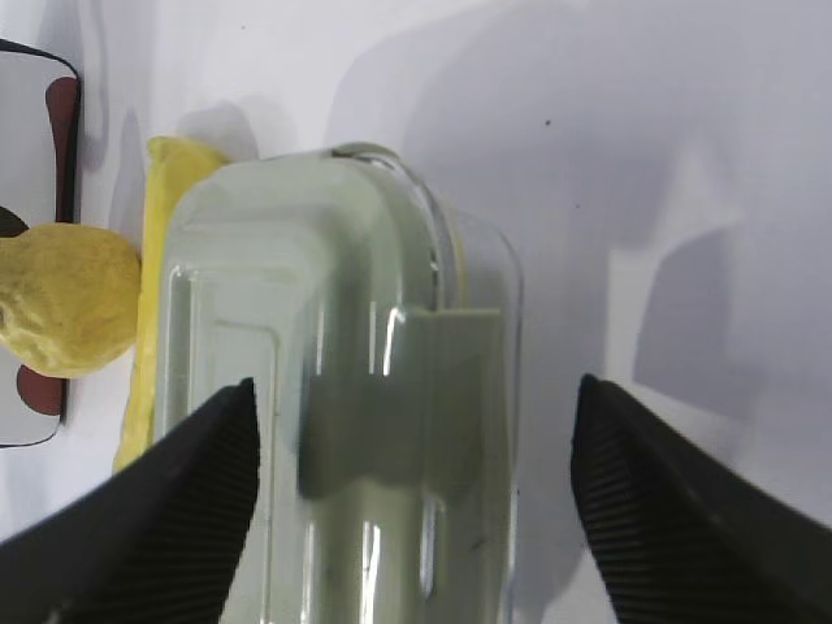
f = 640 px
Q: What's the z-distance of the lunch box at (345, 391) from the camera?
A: ~11.7 cm
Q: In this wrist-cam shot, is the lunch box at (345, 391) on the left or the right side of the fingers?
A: left
